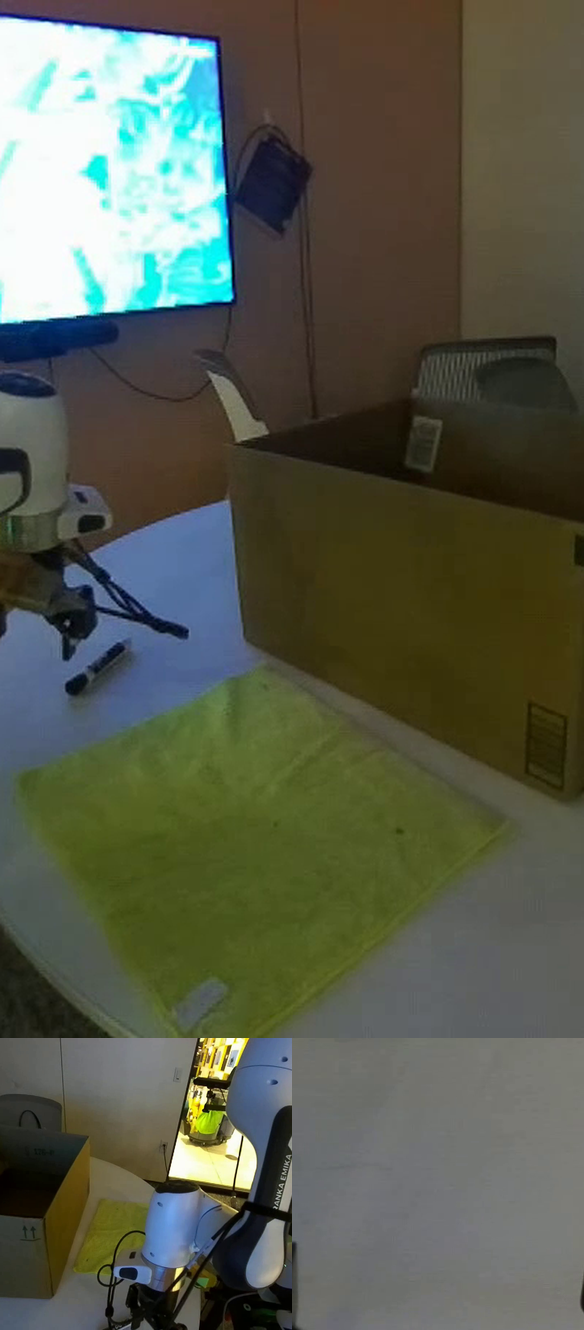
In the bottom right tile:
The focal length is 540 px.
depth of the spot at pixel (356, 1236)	198 mm.
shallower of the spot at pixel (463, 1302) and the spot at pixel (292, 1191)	The spot at pixel (292, 1191).
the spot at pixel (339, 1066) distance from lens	165 mm.
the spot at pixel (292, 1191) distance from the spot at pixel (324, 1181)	12 mm.
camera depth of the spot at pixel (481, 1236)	220 mm.
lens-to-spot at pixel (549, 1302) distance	252 mm.
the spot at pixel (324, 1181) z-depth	182 mm.
